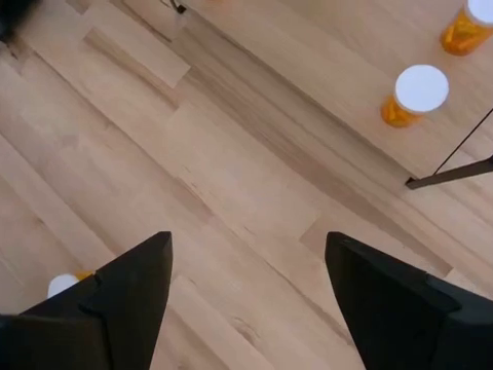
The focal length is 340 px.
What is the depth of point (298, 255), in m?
0.420
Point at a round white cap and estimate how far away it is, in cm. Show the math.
Location: (421, 85)
Edge pixels: (422, 65), (422, 113)
Size in pixels = 113 − 65 = 48 px
Actual size ≈ 4.6 cm
Distance from the camera = focal length × actual size / size in pixels = 340 × 4.6 / 48 = 32.6 cm
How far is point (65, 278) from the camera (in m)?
0.415
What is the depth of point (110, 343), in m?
0.061
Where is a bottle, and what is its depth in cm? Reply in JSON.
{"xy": [485, 15], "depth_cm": 30.1}
